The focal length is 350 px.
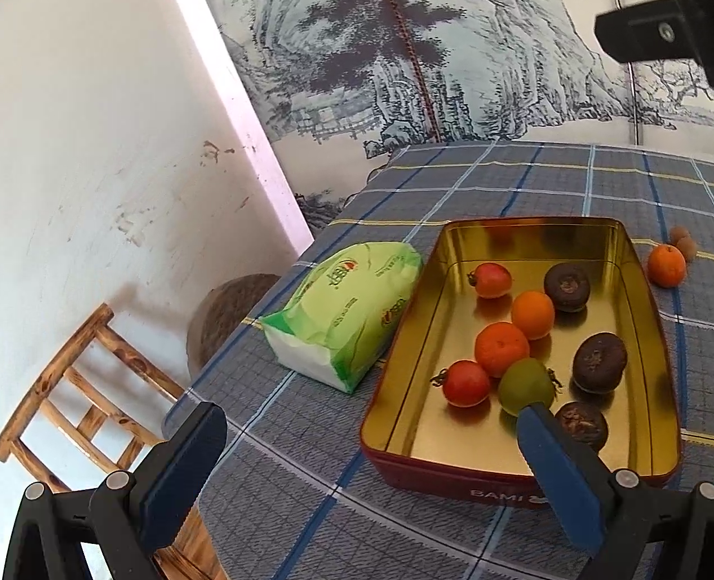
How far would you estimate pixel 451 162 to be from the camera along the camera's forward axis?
0.61m

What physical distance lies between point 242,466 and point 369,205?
431 mm

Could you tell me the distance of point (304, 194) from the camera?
1053 mm

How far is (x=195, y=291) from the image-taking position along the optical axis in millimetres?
892

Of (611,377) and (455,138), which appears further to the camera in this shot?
(455,138)

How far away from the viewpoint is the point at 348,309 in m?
0.26

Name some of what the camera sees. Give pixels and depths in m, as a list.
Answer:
- gold-lined tin (649, 350): 0.166 m
- green tissue pack (346, 311): 0.261 m
- wooden chair (86, 412): 0.519 m
- green fruit (525, 385): 0.183 m

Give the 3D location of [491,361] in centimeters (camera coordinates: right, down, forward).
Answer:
(8.9, 4.7, 21.5)

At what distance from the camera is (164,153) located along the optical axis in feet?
2.54

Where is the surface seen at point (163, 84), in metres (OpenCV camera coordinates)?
(-0.535, -0.568, 0.724)

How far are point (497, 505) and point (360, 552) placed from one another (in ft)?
0.28

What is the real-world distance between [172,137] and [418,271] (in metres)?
0.84

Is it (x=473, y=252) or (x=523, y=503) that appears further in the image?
(x=473, y=252)

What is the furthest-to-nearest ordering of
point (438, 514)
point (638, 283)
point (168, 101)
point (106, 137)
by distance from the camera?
point (168, 101) > point (106, 137) > point (638, 283) > point (438, 514)

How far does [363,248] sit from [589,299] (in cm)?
20.7

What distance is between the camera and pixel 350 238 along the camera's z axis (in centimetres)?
47.7

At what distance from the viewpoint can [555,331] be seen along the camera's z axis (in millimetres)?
241

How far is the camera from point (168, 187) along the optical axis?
800 millimetres
